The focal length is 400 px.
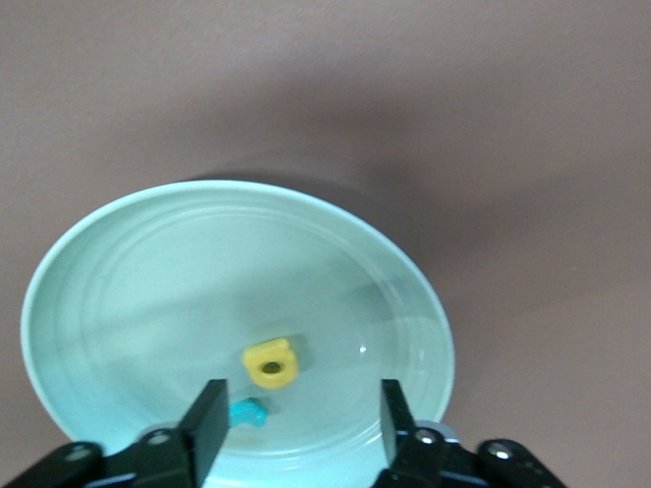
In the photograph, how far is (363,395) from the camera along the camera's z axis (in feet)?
0.71

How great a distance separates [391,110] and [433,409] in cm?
14.2

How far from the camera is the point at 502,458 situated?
10.0cm

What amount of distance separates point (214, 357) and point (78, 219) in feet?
0.31

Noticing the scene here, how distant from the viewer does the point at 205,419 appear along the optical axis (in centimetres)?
12.7

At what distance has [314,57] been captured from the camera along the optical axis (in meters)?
0.15

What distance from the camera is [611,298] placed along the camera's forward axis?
7.71 inches

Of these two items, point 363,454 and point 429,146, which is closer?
point 429,146

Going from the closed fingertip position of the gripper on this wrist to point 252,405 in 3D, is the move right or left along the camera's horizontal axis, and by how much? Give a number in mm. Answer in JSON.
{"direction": "left", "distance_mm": 32}

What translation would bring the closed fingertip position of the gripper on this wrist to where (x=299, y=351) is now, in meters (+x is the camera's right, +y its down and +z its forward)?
(-0.005, -0.009, 0.041)

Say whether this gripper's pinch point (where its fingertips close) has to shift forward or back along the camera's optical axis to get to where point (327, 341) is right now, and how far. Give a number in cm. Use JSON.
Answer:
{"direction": "forward", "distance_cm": 3.7}

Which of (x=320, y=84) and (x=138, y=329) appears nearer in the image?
(x=320, y=84)

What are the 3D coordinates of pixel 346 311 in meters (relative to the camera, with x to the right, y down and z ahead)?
(0.009, 0.031, 0.193)

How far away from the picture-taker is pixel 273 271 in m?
0.18

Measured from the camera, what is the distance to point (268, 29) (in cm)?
14.6

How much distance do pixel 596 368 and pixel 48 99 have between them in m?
0.29

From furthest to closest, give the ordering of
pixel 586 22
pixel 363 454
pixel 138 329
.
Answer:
pixel 363 454, pixel 138 329, pixel 586 22

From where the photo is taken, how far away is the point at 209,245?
0.586 ft

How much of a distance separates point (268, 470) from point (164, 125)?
202 mm

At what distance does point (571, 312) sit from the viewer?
0.20 meters

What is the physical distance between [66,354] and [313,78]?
172 mm

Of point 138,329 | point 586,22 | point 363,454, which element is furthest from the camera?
point 363,454

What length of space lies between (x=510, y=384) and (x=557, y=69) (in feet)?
0.53

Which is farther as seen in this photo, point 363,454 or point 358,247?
point 363,454

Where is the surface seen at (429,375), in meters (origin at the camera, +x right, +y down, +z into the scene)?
(0.049, 0.062, 0.191)

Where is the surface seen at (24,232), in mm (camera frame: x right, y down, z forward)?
(-141, -8, 182)

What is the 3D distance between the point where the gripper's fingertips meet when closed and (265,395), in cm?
6.3
